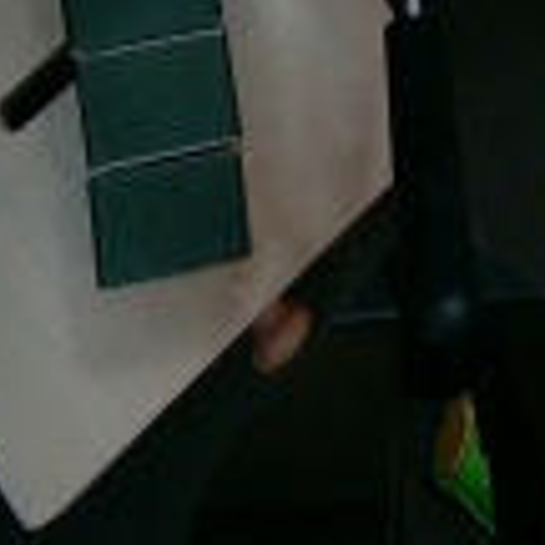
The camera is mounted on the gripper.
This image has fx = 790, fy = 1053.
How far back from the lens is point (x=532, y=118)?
13 inches
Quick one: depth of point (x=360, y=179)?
9 inches
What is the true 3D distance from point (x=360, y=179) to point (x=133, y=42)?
3 inches
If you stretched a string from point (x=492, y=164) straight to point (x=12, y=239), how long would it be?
8 inches
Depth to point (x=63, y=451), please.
9 inches
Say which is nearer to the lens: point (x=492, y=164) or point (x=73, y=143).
Point (x=73, y=143)
